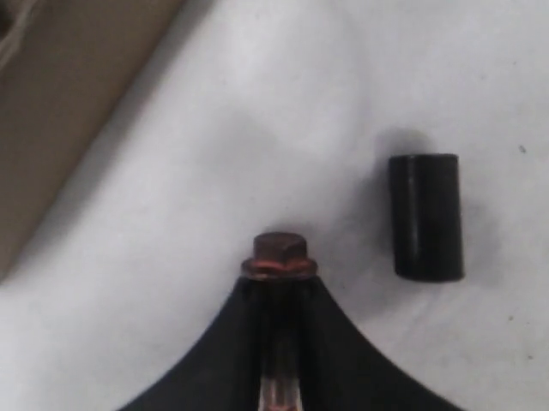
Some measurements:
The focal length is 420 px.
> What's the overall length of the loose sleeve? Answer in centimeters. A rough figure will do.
4 centimetres
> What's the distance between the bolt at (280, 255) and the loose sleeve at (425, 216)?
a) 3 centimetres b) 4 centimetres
b
